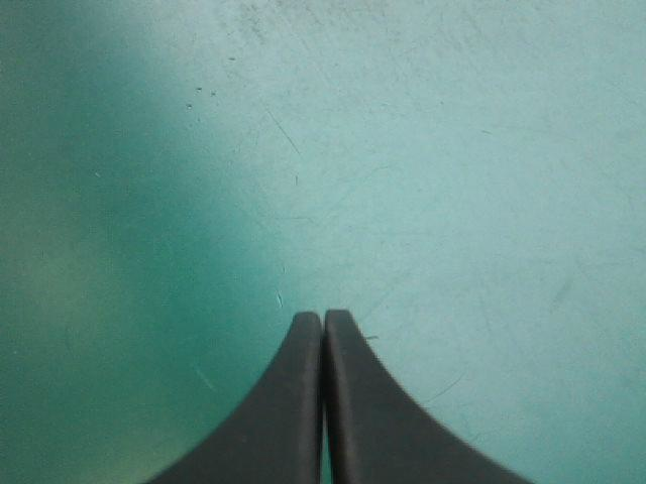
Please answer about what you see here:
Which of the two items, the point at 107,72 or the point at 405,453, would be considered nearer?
the point at 405,453

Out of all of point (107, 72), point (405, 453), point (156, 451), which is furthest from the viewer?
point (107, 72)

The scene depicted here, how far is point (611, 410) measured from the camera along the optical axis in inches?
9.06

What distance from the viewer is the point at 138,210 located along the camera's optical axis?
0.290m

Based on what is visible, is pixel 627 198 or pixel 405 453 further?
pixel 627 198

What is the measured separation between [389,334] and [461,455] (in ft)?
0.626

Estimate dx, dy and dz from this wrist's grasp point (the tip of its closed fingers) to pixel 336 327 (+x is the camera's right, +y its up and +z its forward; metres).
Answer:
(0.002, 0.008, -0.014)

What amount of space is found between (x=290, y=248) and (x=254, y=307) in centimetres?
3.7

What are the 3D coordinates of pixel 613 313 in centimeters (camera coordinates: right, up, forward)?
(14.4, -4.7, 24.6)

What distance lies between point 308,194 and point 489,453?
0.515 ft

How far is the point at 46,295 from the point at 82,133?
0.338 ft

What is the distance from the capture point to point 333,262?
0.880 ft

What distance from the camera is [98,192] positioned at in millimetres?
297

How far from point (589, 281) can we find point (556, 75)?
0.416ft

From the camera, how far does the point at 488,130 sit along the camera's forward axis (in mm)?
291

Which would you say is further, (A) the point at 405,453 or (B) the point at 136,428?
(B) the point at 136,428

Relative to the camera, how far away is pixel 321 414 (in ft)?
0.321

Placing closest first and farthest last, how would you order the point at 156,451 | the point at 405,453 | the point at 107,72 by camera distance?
the point at 405,453 → the point at 156,451 → the point at 107,72

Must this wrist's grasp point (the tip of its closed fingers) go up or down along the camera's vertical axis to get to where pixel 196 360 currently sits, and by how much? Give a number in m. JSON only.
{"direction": "down", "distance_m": 0.041}

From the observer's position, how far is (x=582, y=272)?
0.837 ft

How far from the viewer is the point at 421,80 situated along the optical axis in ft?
1.009

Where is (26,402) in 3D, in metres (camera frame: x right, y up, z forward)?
(-0.147, -0.094, 0.254)

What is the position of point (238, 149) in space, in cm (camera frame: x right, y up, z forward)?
(-4.8, 4.1, 30.0)

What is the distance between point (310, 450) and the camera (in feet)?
0.216

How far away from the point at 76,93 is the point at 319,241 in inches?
7.51

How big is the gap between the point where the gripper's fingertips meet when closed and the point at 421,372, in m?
0.139

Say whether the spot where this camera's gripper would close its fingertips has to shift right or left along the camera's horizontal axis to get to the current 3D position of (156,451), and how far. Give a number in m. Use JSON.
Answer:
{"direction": "left", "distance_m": 0.078}
